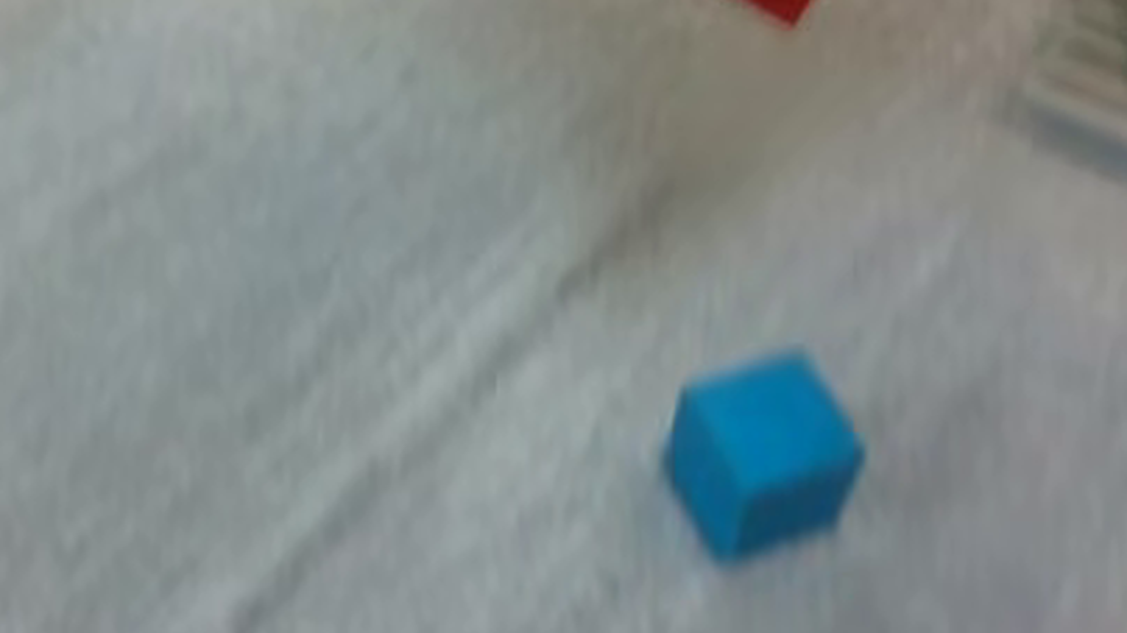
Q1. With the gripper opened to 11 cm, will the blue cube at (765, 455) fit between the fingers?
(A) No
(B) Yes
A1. (B) Yes

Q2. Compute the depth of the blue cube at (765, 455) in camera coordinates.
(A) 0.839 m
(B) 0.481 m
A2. (B) 0.481 m

